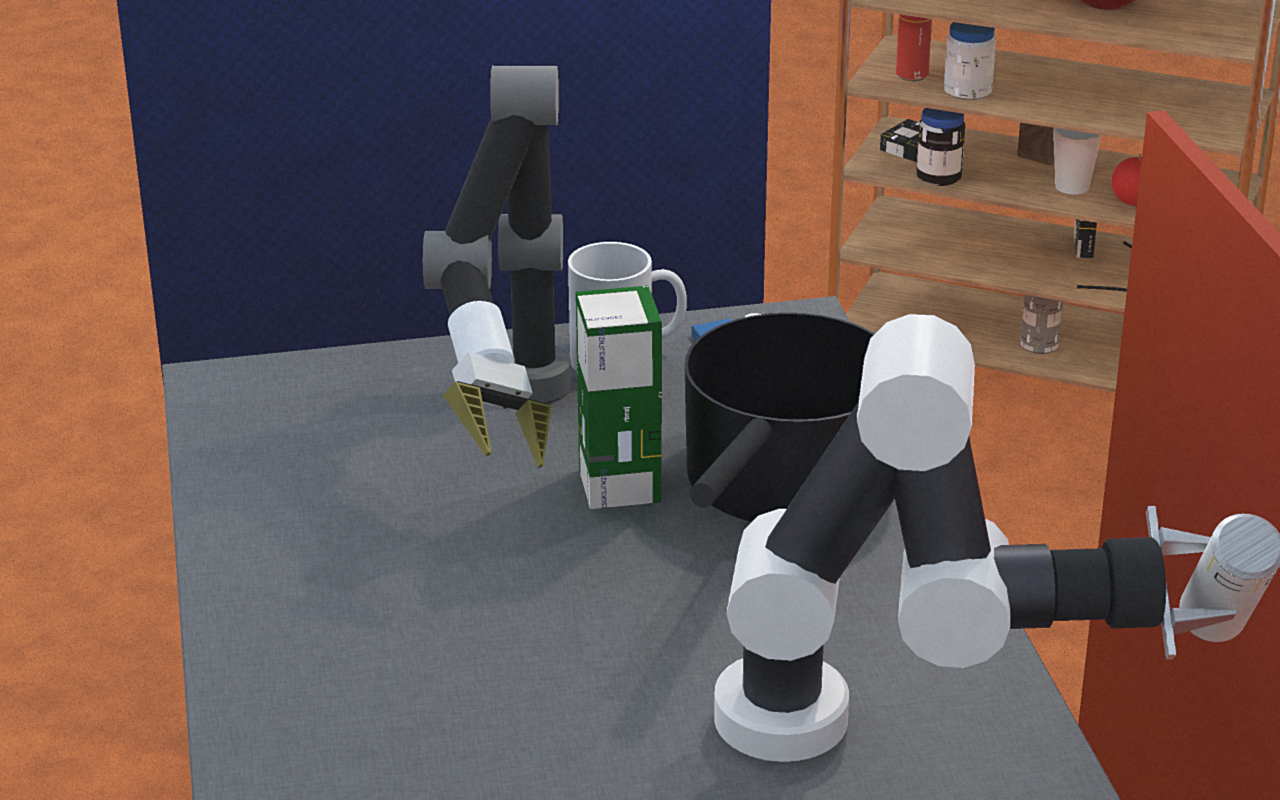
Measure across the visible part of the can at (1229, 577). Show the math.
Real size: about 5.1 cm
Endpoints: (1199, 562), (1262, 594)
Size in pixels = sqrt((1262 - 1199)^2 + (594 - 562)^2) = 71 px
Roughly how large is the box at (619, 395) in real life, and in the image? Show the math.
Real size: about 20.4 cm
Endpoints: (618, 288), (622, 505)
Size in pixels = sqrt((622 - 618)^2 + (505 - 288)^2) = 217 px
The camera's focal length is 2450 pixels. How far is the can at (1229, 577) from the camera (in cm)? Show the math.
Distance = focal length * real size / size in pixels = 2450 * 5.1 / 71 = 176.0 cm
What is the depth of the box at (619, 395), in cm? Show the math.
Distance = focal length * real size / size in pixels = 2450 * 20.4 / 217 = 230.3 cm
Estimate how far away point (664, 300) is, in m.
2.979
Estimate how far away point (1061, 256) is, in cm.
406.8
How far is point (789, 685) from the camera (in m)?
1.935
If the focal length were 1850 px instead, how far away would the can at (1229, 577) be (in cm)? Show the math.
Distance = focal length * real size / size in pixels = 1850 * 5.1 / 71 = 132.9 cm
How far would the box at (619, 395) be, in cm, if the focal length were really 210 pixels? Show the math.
Distance = focal length * real size / size in pixels = 210 * 20.4 / 217 = 19.7 cm
